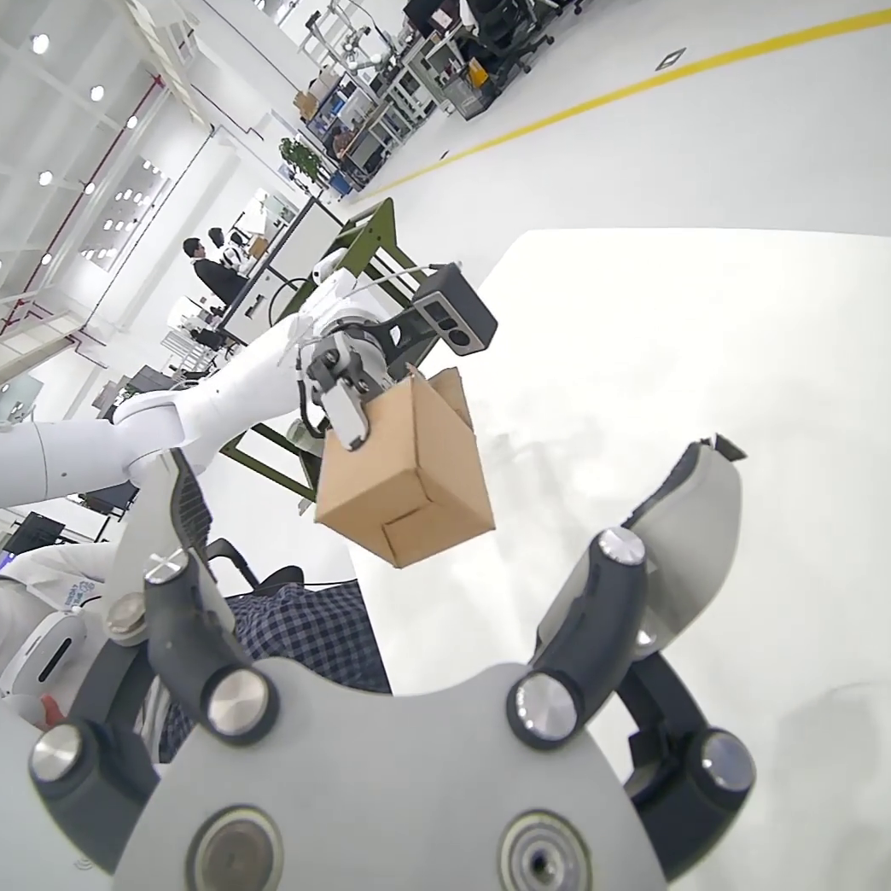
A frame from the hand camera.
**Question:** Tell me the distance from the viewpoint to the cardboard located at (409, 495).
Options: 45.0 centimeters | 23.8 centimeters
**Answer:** 23.8 centimeters

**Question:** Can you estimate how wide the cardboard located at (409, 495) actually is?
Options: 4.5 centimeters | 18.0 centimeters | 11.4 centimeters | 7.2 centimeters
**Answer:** 11.4 centimeters

